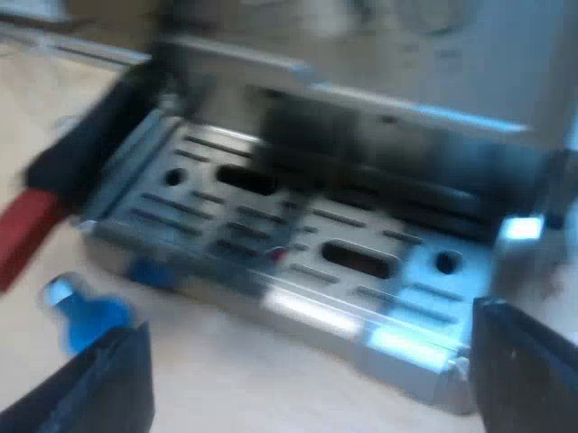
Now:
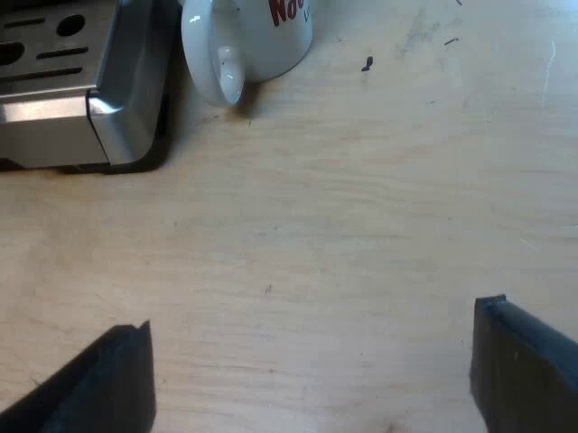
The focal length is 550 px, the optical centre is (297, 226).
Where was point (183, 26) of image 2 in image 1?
out of view
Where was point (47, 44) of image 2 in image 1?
[423, 272]
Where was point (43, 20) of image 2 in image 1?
[423, 243]
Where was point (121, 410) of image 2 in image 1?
on the gripper
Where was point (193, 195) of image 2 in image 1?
out of view
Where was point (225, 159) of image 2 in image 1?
out of view
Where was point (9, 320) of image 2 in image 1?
out of view
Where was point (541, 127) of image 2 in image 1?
out of view
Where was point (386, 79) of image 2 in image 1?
out of view
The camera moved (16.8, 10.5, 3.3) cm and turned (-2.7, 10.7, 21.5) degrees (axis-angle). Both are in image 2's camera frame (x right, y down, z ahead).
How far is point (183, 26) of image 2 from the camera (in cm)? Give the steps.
Same point in image 1: out of view, so can't triangulate
Depth by eye ≈ 29.4 cm
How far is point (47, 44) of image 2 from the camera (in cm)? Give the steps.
Same point in image 1: (423, 272)
Lens distortion: small
With the camera's turn undone = (423, 272) rotated by (2.7, -10.7, -21.5) degrees = (323, 216)
Disparity in x = 323 − 47 = 276 px
Pixels from centre = 323 − 297 = 26 px
Depth = (focal length × move right − pixels from centre × move ahead) / disparity = (550 × 16.8 − 26 × 3.3) / 276 = (9240 − 85.8) / 276 = 9154.2 / 276 = 33.2 cm
